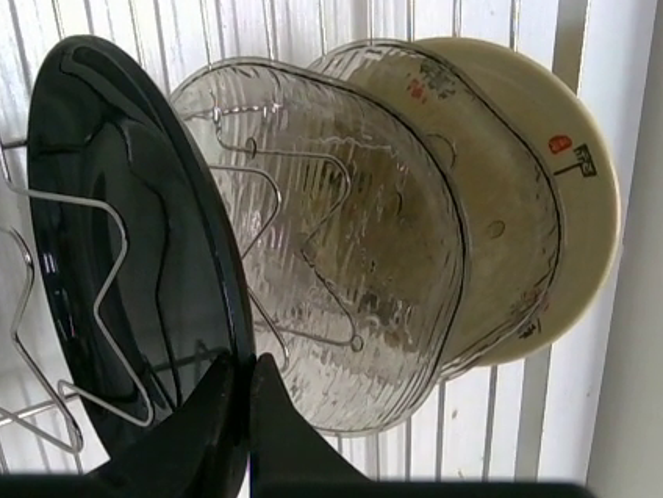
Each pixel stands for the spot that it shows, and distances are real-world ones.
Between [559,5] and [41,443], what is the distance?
30.4 centimetres

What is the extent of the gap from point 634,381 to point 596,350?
2.15 inches

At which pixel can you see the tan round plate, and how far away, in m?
[585, 212], 0.253 m

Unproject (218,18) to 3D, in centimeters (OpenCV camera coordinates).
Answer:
(-5.3, -10.6, 28.6)

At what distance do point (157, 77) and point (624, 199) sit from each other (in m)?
0.441

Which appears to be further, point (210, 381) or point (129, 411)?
point (129, 411)

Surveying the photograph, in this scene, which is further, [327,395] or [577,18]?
[577,18]

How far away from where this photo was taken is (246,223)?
24.4 cm

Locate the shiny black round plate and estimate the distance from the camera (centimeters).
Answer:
(147,194), 16.3 centimeters

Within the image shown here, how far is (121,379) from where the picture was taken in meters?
0.200

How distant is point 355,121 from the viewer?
215 mm

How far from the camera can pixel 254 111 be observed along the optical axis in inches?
9.08

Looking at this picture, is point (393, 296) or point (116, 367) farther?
point (393, 296)

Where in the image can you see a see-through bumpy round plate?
[351, 273]

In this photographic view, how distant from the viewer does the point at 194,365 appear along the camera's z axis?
0.164 m

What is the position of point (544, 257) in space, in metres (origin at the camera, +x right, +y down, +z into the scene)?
(0.086, 0.004, 0.259)

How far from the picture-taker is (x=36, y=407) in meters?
0.269

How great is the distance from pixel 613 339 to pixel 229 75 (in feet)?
1.716

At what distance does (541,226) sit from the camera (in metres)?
0.257

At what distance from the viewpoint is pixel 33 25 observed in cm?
23.7
